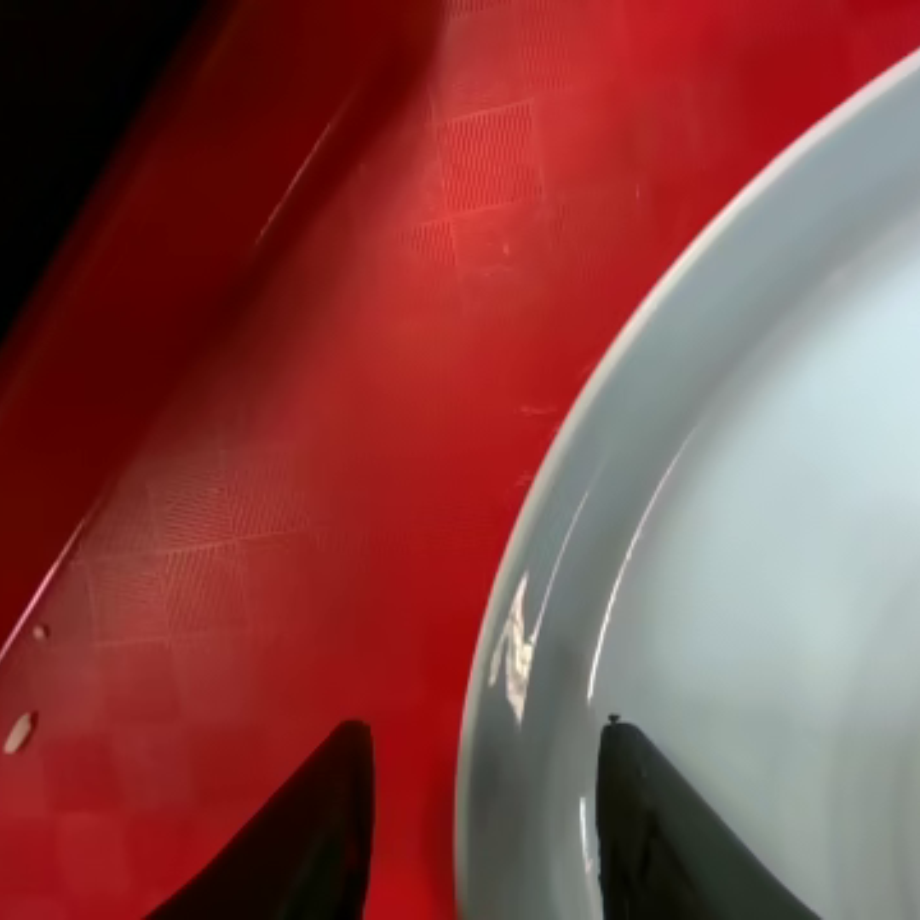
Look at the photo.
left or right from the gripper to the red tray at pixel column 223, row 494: left
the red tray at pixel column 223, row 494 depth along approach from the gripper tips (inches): 1.2
